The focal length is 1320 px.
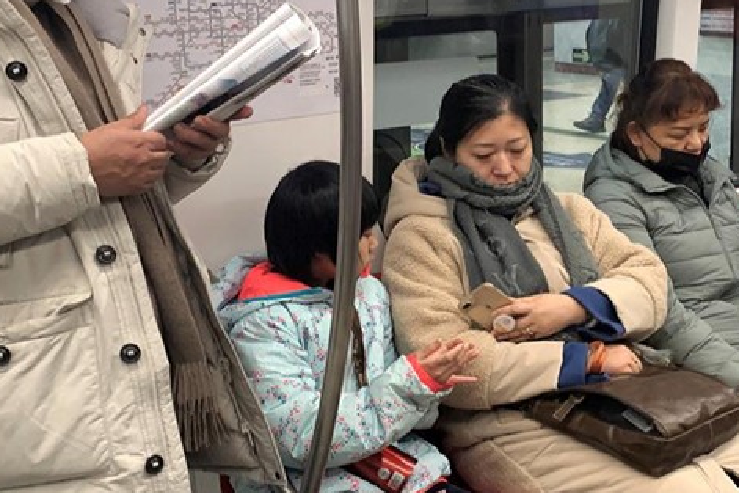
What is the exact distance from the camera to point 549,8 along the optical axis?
12.6 ft

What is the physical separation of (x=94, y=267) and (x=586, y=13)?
7.84 feet

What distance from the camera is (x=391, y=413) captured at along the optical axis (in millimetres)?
2516

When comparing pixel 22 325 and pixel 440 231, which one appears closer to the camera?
pixel 22 325

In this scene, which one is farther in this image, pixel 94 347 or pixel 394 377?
pixel 394 377

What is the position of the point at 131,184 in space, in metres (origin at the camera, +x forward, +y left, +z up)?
(1.87, 0.33, 0.09)

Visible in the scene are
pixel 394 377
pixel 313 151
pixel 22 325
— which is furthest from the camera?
pixel 313 151

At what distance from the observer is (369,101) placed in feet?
10.4

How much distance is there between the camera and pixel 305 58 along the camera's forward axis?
190cm

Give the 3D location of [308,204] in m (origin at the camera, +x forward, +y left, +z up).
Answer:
(2.62, 0.12, 0.08)

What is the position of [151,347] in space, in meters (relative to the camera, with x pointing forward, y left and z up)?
(1.92, 0.31, -0.15)

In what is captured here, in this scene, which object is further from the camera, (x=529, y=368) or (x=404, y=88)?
(x=404, y=88)

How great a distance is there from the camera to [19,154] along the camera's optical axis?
181cm

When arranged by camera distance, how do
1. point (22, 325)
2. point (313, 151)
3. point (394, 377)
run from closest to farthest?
point (22, 325)
point (394, 377)
point (313, 151)

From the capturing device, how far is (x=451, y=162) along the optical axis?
295 cm

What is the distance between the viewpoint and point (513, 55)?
3805 mm

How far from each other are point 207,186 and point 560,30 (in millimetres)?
1452

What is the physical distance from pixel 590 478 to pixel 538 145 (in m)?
1.49

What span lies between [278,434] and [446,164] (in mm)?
780

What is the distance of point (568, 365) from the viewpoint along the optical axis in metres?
2.75

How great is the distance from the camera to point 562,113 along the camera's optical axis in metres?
4.01

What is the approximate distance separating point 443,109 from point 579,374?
68cm

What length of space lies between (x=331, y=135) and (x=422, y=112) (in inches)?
22.7
